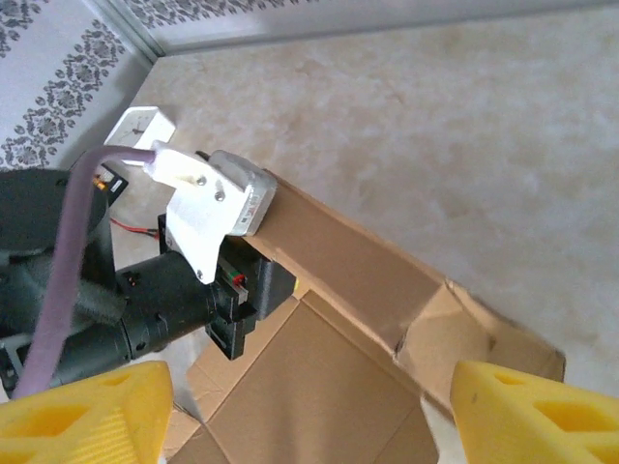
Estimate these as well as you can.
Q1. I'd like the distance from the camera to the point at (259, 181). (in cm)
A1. 21.8 cm.

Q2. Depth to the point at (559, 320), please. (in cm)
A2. 28.7 cm.

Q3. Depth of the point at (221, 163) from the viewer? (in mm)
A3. 221 mm.

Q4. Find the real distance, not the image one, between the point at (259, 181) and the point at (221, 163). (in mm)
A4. 25 mm.

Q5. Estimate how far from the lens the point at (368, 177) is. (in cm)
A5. 41.4 cm.

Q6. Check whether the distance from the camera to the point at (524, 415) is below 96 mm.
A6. Yep.

